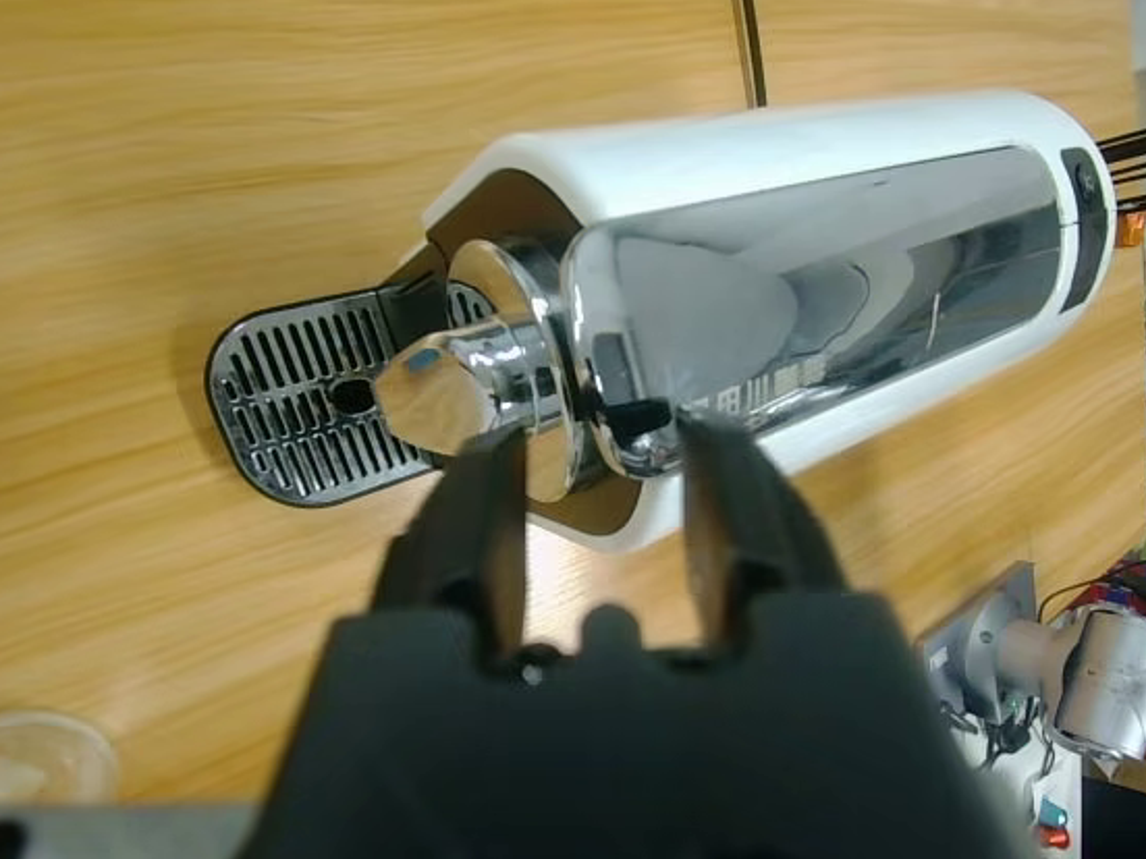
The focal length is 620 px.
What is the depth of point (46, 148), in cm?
22.5
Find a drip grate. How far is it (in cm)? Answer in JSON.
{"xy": [316, 405], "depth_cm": 26.0}
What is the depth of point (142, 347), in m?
0.248
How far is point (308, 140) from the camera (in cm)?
26.8
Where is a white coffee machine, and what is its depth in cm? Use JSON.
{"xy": [825, 243], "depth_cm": 14.0}
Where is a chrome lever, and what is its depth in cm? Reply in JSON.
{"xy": [534, 357], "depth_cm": 13.4}
